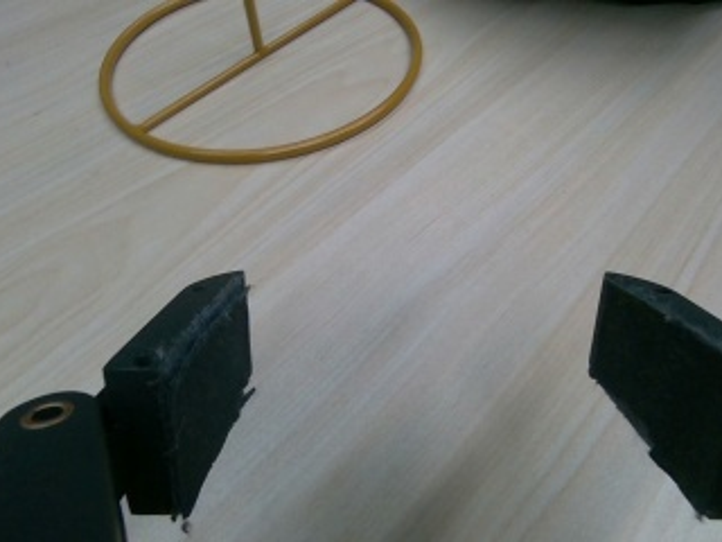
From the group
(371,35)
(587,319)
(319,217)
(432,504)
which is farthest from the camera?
(371,35)

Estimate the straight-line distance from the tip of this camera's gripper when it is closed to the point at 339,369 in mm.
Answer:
52

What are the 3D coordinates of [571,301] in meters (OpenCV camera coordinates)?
(0.071, 0.010, 0.161)

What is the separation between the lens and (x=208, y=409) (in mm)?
79

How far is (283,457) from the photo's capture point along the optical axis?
0.14 meters

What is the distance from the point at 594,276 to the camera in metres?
0.17

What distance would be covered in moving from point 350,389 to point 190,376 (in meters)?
0.08

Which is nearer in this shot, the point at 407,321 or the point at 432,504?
the point at 432,504

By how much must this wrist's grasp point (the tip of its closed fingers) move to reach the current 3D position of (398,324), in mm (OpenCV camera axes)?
(-2, 11, 48)

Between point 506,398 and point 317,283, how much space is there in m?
0.07

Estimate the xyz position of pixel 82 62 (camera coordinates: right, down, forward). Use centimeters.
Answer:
(-14.6, -10.9, 25.8)

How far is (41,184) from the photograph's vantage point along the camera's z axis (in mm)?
208

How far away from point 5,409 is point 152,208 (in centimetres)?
8.5

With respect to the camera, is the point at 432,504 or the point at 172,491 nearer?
the point at 172,491

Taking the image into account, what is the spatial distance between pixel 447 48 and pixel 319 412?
7.75 inches

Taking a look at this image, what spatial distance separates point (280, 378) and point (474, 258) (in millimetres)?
79

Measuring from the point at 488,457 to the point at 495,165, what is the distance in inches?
4.61

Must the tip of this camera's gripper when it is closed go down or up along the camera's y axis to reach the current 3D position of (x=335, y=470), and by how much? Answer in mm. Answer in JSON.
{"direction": "down", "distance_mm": 49}

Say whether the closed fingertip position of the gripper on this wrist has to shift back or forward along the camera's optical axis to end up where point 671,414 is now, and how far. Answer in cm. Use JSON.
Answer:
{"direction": "back", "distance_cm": 3.7}

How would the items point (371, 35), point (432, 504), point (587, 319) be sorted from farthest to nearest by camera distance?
point (371, 35) → point (587, 319) → point (432, 504)

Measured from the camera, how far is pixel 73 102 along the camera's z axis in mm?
239

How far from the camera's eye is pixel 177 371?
0.227 ft

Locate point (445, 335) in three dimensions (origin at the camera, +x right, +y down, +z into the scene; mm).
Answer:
(27, 21, 157)

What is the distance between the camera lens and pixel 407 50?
250 millimetres

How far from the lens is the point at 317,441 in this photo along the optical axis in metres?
0.14

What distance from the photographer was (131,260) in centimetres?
18.2
